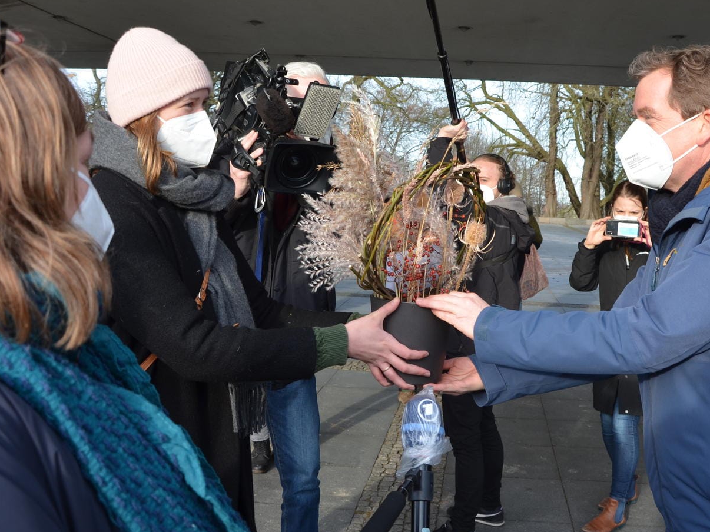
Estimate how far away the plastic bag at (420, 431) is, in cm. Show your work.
Edge pixels: (426, 385), (419, 467)
Real span ≈ 20.1 cm
Span in pixels = √((426 - 419)² + (467 - 385)²) = 82 px
Focal length ≈ 750 px
Distance from the camera = focal length × real span / span in pixels = 750 × 20.1 / 82 = 183.8 cm
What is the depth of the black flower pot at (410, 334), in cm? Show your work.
Edge pixels: (371, 297), (436, 382)
Real span ≈ 30.0 cm
Span in pixels = √((436 - 371)² + (382 - 297)²) = 107 px
Distance from the camera = focal length × real span / span in pixels = 750 × 30.0 / 107 = 210.3 cm
